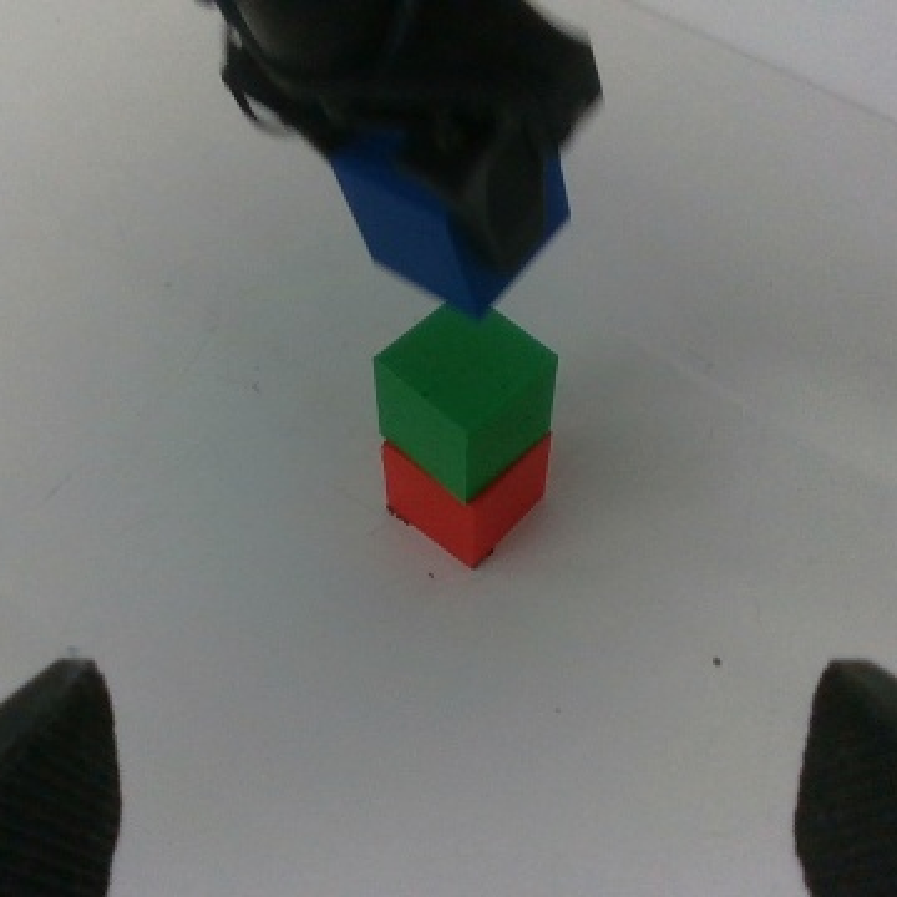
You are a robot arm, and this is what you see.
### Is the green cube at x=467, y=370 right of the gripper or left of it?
right

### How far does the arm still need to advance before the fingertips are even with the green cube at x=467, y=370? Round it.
28 cm

